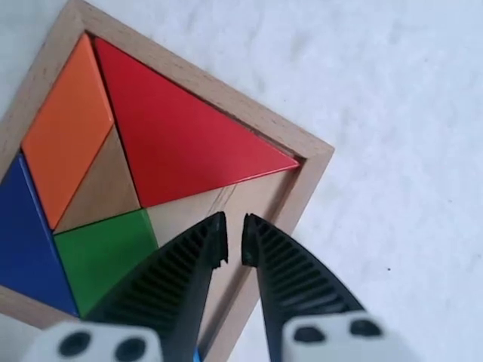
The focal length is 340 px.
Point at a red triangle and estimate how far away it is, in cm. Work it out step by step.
Pixel: (181, 136)
Edge pixels: (138, 196), (198, 98)
Apparent size = √((198 − 138)² + (196 − 98)²) = 115 px
True size ≈ 4.9 cm
Depth = focal length × true size ÷ apparent size = 340 × 4.9 ÷ 115 = 14.5 cm
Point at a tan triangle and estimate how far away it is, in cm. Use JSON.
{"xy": [102, 188], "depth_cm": 14.2}
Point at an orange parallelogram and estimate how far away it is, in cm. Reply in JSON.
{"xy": [68, 128], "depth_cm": 13.9}
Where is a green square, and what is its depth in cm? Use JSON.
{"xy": [102, 253], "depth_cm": 14.4}
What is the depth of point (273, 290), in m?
0.09
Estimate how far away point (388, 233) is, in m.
0.17
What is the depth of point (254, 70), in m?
0.15
